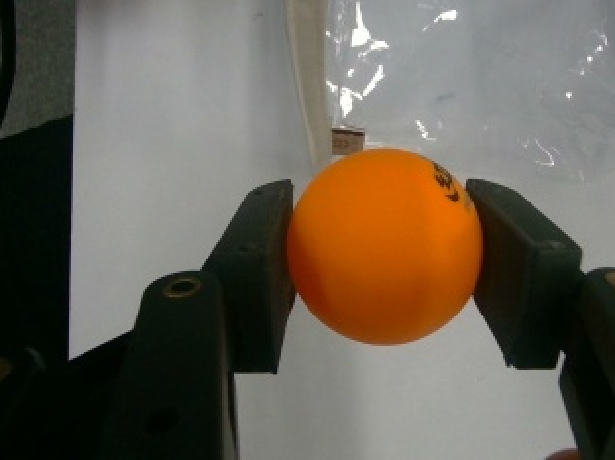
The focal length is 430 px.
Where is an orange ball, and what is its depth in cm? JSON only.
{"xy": [384, 246], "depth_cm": 8.0}
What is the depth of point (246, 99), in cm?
28.6
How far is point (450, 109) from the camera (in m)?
0.277
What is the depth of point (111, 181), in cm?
28.1
